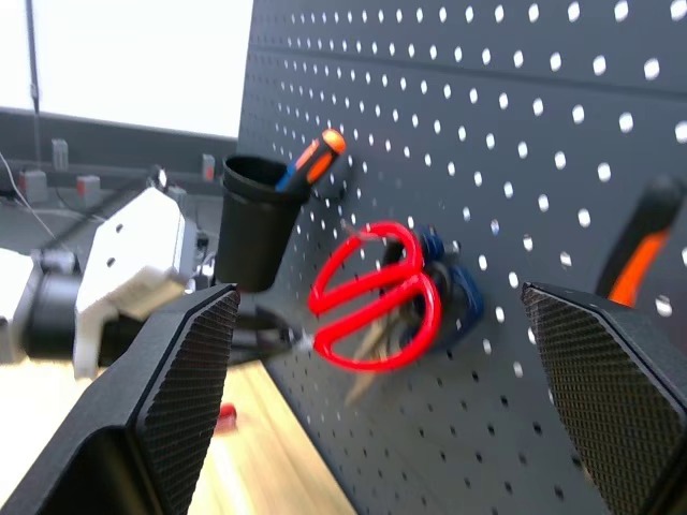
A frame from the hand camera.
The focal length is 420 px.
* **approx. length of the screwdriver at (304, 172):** 6 centimetres.
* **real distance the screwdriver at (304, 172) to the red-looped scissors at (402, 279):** 15 centimetres.
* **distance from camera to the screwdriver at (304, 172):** 35 centimetres.
